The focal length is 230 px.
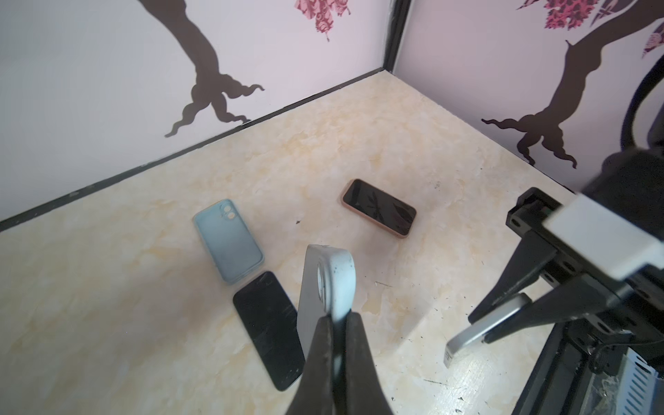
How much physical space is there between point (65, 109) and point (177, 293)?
35.2cm

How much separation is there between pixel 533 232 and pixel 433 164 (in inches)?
16.89

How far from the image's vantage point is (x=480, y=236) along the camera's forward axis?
1.541 feet

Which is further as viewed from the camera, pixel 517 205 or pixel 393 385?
pixel 393 385

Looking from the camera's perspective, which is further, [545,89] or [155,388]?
[545,89]

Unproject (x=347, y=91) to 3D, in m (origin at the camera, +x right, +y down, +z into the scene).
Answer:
(0.035, -0.305, 0.718)

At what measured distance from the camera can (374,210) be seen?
1.552 ft

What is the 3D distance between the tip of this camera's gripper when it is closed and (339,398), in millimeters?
39

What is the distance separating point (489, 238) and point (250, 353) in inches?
18.56

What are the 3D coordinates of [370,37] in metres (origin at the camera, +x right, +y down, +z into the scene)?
(0.114, -0.488, 0.760)

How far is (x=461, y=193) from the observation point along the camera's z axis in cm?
52.9

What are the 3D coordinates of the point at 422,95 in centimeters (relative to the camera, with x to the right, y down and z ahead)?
(27.6, -30.1, 73.9)

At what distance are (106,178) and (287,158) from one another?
379 mm

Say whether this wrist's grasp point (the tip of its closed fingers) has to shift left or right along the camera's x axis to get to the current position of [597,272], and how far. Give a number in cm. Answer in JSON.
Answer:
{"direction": "right", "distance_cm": 16.4}

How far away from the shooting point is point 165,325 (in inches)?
13.45

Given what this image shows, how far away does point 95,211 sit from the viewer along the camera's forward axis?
43.1 centimetres

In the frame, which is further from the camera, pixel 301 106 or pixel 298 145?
pixel 301 106

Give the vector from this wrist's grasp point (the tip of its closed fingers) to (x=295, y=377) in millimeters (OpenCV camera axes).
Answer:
(-54, 178, 220)

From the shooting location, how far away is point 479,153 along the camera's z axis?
609 millimetres

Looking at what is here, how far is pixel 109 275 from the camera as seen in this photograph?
37.3 centimetres

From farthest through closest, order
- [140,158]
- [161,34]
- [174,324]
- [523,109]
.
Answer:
[523,109], [140,158], [161,34], [174,324]

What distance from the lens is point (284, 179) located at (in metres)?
0.508

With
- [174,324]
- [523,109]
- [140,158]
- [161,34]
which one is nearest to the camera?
[174,324]

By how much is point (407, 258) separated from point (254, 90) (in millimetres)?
529

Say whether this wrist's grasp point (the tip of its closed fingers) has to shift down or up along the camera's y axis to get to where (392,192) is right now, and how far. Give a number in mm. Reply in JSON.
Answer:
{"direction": "up", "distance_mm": 61}

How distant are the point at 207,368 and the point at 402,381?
0.889 ft

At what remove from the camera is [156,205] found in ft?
1.469
